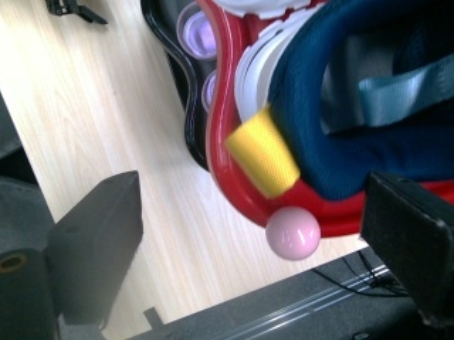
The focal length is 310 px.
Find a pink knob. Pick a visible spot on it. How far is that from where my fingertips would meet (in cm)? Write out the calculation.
Where the fingertips would meet: pixel (249, 187), depth ≈ 11.2 cm
Pink knob: pixel (292, 235), depth ≈ 16.9 cm
Forward = object depth - fingertip depth = 16.9 - 11.2 = 5.7 cm
Right of the fingertips ≈ 2.8 cm
Down from the fingertips ≈ 3.0 cm
Distance = √(forward² + right² + down²) = √(5.7² + 2.8² + 3.0²) = 7.0 cm
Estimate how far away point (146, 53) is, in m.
0.463
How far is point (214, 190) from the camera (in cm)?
51.5
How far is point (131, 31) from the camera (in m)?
0.454
